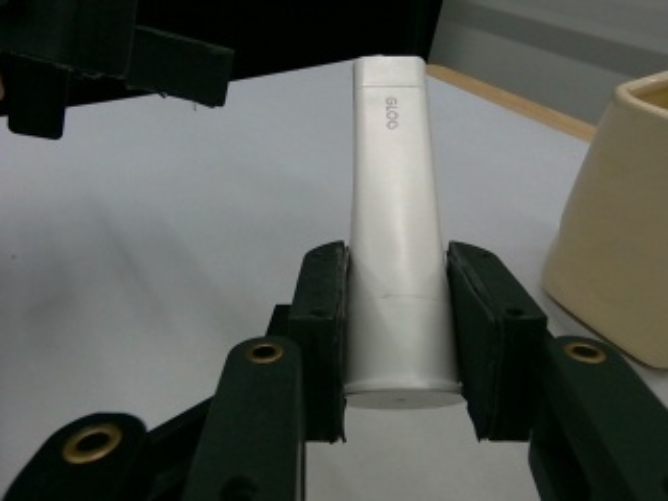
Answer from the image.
I need to know which of the white tube @ (395, 228) and the point at (627, 301) is farther from the camera.

The point at (627, 301).

I need to know which of the point at (591, 67) and the point at (510, 479) is farther from the camera.

The point at (591, 67).

I need to know which of the point at (499, 21) and the point at (207, 236) is farther from the camera.

The point at (499, 21).

I need to know which of the point at (366, 291) and the point at (105, 153) is farther from the camera.

The point at (105, 153).

Find the real distance, not the image one, between the white tube @ (395, 228) and the point at (591, 67).

58.9 in.

